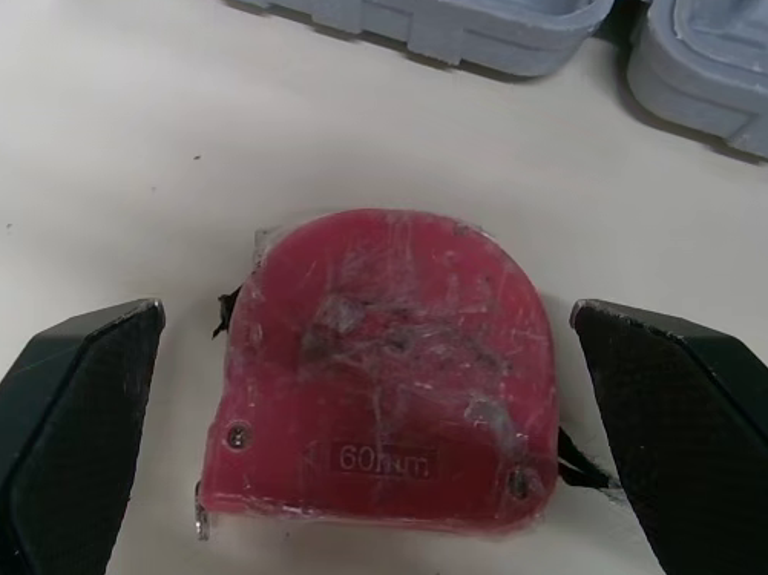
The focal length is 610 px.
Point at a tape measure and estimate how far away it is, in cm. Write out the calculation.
Location: (382, 384)
Endpoints: (399, 211), (405, 525)
Size in pixels = √((405 - 399)² + (525 - 211)²) = 314 px
Actual size ≈ 5.2 cm
Depth = focal length · actual size / size in pixels = 610 · 5.2 / 314 = 10.1 cm
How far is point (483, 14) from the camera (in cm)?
12.4
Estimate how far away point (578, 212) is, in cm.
12.3
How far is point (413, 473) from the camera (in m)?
0.088
